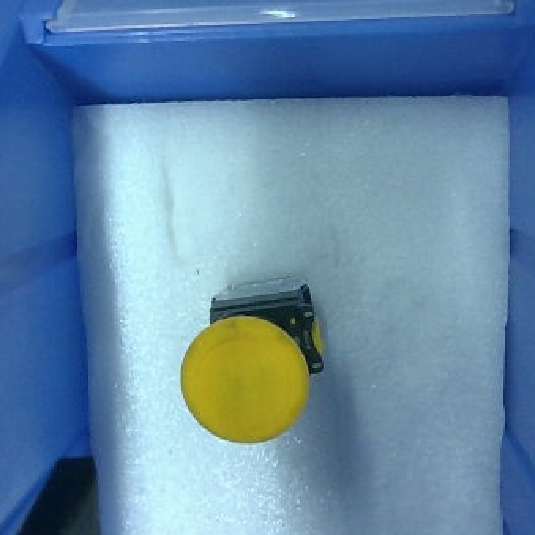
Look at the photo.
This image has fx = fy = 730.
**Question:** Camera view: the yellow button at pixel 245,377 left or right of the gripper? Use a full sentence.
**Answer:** The side of the gripper that the yellow button at pixel 245,377 is on is the left.

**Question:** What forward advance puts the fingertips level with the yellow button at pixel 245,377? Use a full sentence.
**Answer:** Depth-wise, along the approach, the yellow button at pixel 245,377 lies in front of the fingers by 0.055 meters.

